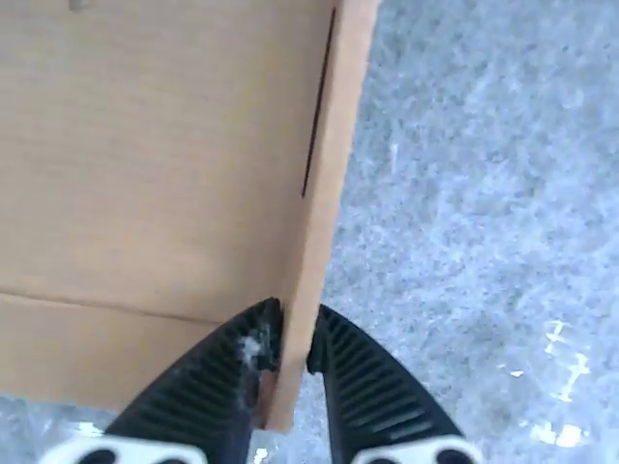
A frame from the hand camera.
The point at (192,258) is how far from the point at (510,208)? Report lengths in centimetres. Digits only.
9.5
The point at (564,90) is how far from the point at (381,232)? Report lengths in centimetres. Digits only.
6.2
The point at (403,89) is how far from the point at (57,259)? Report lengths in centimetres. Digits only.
11.1
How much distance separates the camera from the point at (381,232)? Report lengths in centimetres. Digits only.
13.4
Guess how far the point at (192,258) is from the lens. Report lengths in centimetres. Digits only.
12.9
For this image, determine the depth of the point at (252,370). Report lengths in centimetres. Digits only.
10.2
